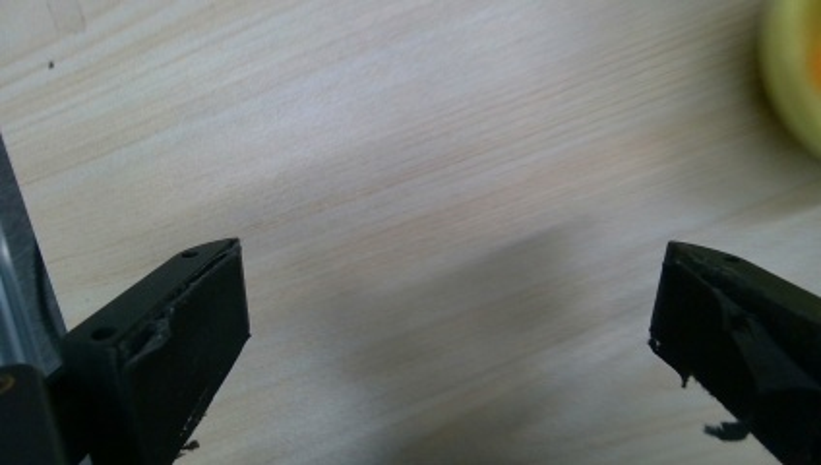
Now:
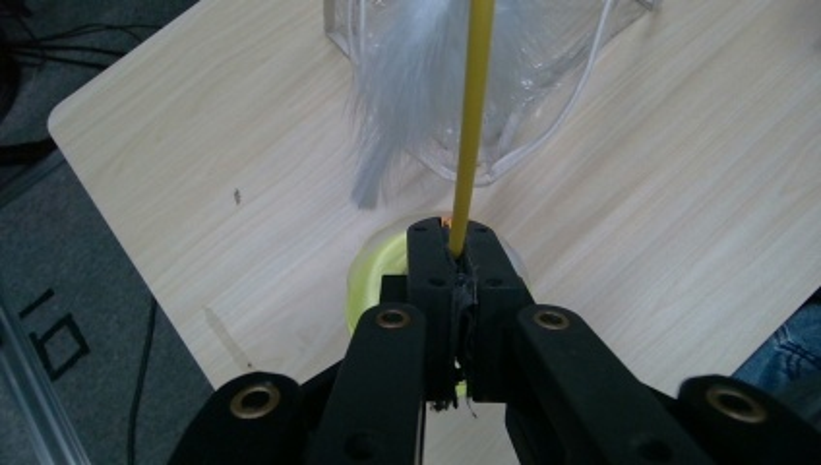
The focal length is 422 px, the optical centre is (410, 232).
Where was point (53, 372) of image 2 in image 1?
out of view
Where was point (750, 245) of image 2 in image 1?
out of view
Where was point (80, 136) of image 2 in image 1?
out of view
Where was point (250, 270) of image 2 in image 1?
out of view
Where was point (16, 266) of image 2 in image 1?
out of view
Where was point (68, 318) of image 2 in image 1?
out of view
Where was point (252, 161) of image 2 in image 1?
out of view
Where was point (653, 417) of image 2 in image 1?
on the gripper
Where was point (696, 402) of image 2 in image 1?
on the gripper
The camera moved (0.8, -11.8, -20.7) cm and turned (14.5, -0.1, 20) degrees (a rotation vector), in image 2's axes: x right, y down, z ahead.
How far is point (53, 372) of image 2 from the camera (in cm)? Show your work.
Match in image 1: out of view, so can't triangulate
Depth ≈ 100.9 cm
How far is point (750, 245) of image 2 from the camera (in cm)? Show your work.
Match in image 1: out of view, so can't triangulate
Depth ≈ 34.0 cm
